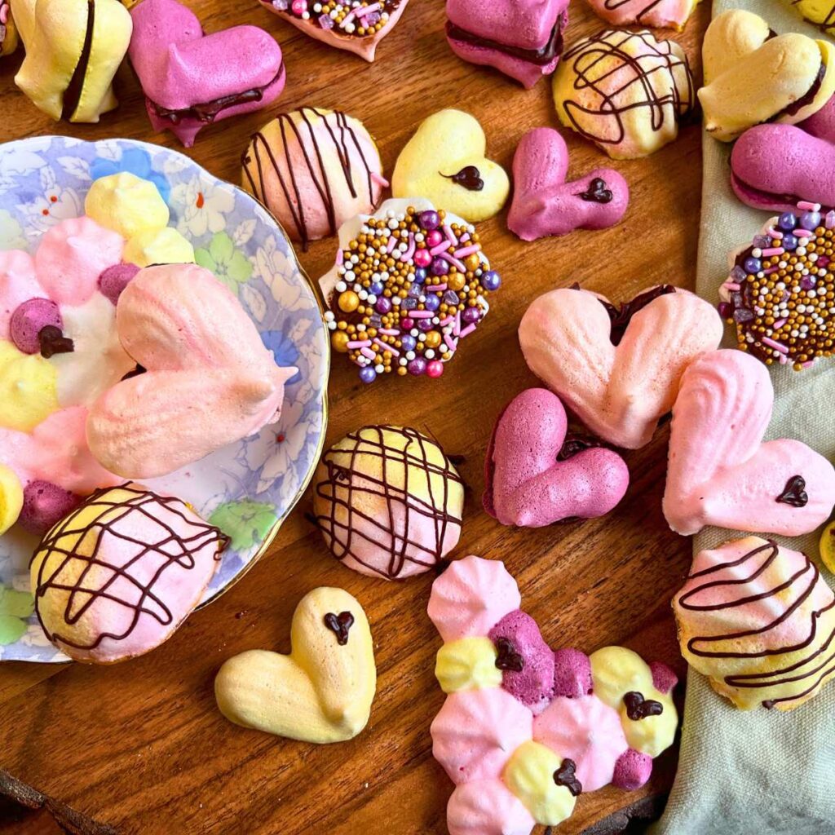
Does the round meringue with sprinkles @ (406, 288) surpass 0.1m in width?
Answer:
Nope
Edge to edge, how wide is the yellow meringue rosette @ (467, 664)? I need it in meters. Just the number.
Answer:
0.018
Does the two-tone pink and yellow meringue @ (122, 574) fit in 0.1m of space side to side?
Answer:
Yep
